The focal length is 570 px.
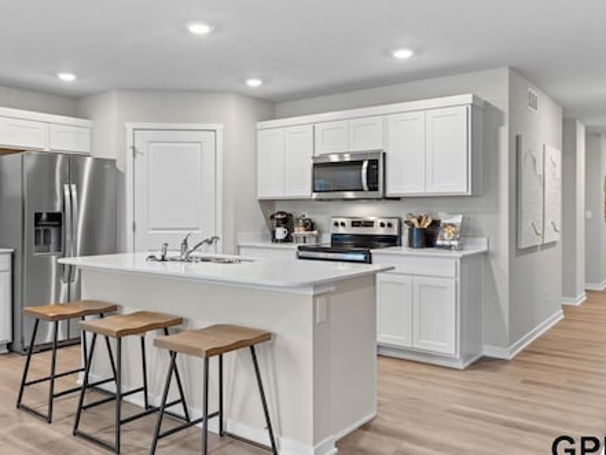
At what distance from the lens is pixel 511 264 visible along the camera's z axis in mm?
4842

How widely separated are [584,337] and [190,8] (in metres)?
4.64

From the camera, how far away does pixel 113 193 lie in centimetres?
528

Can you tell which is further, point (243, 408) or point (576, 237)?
point (576, 237)

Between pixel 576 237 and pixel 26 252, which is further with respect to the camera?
pixel 576 237

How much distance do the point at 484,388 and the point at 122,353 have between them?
8.01 ft

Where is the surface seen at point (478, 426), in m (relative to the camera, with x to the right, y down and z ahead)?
(0.98, 1.11, 3.24)

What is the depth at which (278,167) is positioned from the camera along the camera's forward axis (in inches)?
224

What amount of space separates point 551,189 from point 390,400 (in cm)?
334

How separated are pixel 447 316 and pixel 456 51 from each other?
198 cm

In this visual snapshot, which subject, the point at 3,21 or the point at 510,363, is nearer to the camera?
the point at 3,21

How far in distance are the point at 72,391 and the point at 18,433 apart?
524mm

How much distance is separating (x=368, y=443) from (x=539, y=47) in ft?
9.89

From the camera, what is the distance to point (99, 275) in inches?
149

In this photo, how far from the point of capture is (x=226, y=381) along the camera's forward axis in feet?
10.2

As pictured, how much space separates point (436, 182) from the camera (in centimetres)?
472

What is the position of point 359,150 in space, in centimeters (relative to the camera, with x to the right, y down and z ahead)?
(50, -69, 513)

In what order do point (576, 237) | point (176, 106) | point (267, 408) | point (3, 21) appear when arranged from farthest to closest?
point (576, 237) > point (176, 106) > point (3, 21) > point (267, 408)

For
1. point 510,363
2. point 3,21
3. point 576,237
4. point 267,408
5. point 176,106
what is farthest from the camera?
point 576,237

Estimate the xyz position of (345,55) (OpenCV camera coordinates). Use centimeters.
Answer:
(32, -130, 432)

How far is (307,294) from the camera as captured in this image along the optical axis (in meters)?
2.75

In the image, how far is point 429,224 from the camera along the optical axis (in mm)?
4931

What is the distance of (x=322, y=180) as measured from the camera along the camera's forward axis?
5354mm
